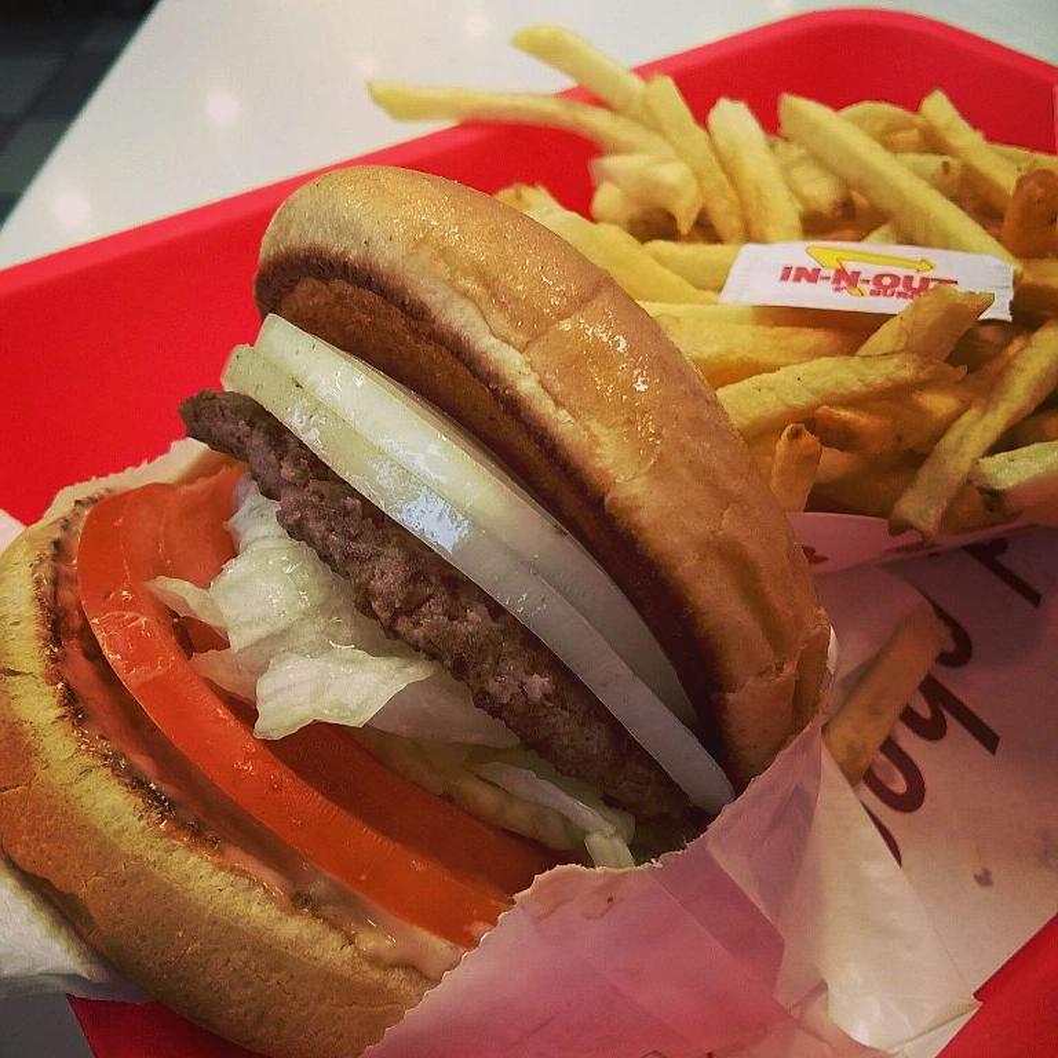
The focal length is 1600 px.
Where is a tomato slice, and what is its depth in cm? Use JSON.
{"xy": [301, 765], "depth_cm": 22.6}
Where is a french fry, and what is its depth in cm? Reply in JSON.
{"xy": [520, 112], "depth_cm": 35.6}
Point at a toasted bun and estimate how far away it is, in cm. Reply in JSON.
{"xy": [571, 423], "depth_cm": 21.1}
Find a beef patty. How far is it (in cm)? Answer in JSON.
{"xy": [437, 606], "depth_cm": 22.1}
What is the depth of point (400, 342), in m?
0.232
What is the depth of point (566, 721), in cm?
22.0
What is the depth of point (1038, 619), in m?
0.310
